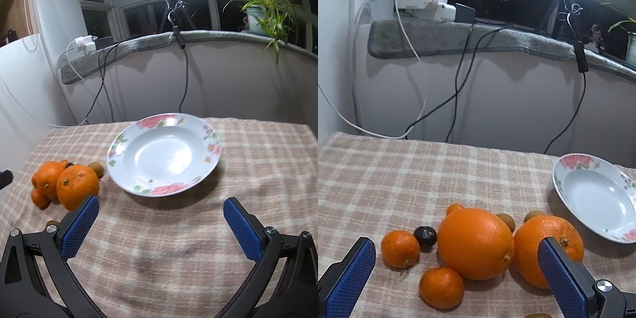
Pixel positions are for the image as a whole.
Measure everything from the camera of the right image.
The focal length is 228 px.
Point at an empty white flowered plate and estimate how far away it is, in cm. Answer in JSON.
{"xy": [602, 201], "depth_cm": 29.6}
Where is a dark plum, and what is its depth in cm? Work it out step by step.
Position in the image: (425, 237)
Endpoints: (421, 225), (432, 248)
Apparent span = √((432 - 421)² + (248 - 225)²) = 25 px
True span ≈ 2.6 cm
Distance from the camera = focal length × true span / apparent span = 228 × 2.6 / 25 = 23.7 cm
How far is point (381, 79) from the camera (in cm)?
44.5
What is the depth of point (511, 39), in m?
0.374
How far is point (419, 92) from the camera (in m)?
0.467
